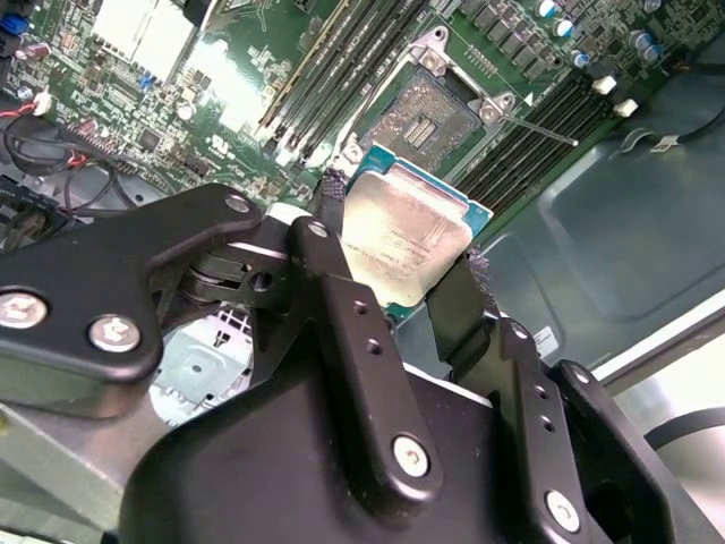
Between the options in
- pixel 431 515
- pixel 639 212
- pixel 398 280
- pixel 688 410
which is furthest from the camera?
pixel 688 410

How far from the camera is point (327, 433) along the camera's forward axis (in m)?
0.067

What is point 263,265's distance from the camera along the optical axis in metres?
0.103

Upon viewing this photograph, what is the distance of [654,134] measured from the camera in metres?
0.247

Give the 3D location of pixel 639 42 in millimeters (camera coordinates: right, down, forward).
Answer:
(151, -123, 240)

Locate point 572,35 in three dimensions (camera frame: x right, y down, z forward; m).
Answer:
(0.117, -0.129, 0.246)

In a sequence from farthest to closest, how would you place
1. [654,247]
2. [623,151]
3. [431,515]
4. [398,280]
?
1. [623,151]
2. [654,247]
3. [398,280]
4. [431,515]

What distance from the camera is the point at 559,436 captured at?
3.28 inches

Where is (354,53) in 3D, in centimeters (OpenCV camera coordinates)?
(-0.4, -12.2, 25.3)

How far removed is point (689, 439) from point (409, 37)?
32.0 centimetres

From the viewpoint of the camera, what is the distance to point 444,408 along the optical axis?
0.085 metres

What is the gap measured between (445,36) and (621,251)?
14.7 cm

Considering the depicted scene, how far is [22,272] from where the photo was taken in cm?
6.1

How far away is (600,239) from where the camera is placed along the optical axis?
0.782ft

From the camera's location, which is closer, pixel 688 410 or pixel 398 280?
pixel 398 280

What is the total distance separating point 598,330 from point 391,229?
12.5cm

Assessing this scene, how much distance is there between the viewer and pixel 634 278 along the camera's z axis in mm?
207

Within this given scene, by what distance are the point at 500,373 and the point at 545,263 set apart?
0.179m

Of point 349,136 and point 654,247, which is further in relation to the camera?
point 349,136

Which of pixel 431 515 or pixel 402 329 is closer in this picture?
pixel 431 515

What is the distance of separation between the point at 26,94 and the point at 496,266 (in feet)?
1.033

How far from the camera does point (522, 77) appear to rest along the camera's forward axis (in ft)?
0.849

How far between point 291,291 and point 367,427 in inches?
2.06
